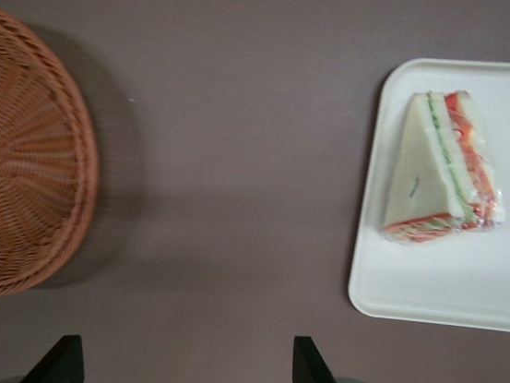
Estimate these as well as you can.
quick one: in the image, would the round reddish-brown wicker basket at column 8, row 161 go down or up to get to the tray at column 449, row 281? down
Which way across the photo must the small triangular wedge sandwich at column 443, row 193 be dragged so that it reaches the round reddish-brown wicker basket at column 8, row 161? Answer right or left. left
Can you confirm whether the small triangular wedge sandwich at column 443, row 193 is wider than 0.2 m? no
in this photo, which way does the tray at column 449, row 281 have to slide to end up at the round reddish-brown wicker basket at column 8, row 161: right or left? left
